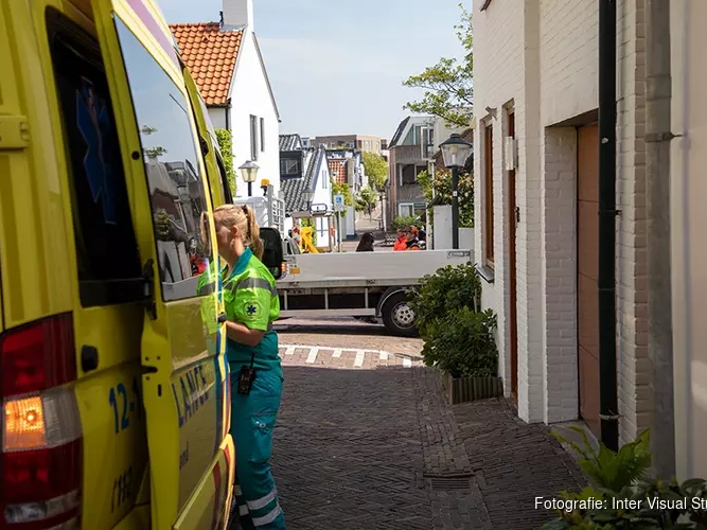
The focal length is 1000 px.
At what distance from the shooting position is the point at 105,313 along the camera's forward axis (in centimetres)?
282

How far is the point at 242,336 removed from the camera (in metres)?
4.94

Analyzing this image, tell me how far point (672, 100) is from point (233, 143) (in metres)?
23.1

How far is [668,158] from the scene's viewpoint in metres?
3.97

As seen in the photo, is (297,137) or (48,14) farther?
(297,137)

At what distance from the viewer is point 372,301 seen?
17.2 meters

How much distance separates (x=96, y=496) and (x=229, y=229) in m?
2.56

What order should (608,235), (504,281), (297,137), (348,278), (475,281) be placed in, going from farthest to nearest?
(297,137), (348,278), (475,281), (504,281), (608,235)

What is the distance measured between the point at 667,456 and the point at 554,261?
356cm

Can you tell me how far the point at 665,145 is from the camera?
3.96 metres

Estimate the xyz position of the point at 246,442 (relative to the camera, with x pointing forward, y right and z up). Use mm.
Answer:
(5071, -545, -904)

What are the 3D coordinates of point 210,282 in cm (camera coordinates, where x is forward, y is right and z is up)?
(403, -58, -7)

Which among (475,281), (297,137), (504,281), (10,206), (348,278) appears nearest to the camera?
(10,206)

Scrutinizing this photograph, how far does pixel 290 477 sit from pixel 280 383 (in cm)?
203

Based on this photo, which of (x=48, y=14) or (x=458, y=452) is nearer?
(x=48, y=14)

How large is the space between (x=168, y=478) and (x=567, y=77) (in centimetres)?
440

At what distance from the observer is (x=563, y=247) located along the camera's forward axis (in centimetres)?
741

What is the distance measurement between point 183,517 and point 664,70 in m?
2.49

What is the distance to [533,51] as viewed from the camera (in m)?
7.68

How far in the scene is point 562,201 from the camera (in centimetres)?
739

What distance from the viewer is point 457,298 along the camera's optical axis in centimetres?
1166

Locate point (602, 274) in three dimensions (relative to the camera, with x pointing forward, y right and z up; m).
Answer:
(5.06, 1.26, -0.05)

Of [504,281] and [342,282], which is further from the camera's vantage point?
[342,282]
